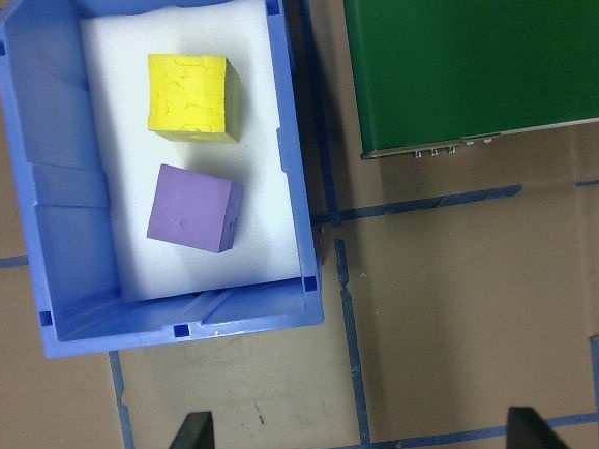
How wide is the yellow block at (190,96), so I know how far to open the claw in metres? Answer: 0.071 meters
What's the camera's distance to the purple block at (195,209) in metres? Answer: 0.369 meters
From the yellow block at (190,96), how far is the purple block at (195,209) in metres? Answer: 0.086 meters
What's the depth of the yellow block at (190,96) in this frame in metres? Answer: 0.366 meters
